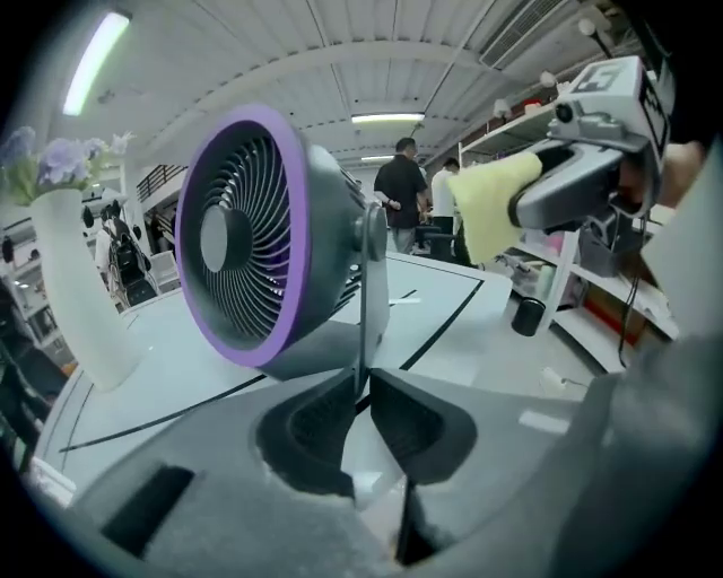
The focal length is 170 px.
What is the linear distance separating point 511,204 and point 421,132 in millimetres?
5044

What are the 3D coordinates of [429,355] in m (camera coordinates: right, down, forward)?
(0.062, 0.066, 0.144)

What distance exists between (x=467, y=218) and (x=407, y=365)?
12.4cm

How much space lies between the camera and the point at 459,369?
123mm

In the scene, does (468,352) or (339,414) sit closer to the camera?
(339,414)

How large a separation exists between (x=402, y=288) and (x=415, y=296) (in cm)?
3.2

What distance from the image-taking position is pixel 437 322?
0.184 meters

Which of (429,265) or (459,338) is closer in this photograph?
(459,338)

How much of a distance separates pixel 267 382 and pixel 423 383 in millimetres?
131

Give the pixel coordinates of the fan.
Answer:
(243, 237)

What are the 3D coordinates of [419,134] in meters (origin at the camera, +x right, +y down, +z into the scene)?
(1.459, -3.760, 3.377)

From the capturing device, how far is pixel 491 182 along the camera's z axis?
0.268ft

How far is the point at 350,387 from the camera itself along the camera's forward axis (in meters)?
0.093

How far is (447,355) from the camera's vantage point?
14.0cm

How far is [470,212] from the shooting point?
9.4cm

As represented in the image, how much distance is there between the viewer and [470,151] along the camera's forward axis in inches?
79.45

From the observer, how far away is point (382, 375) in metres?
0.094
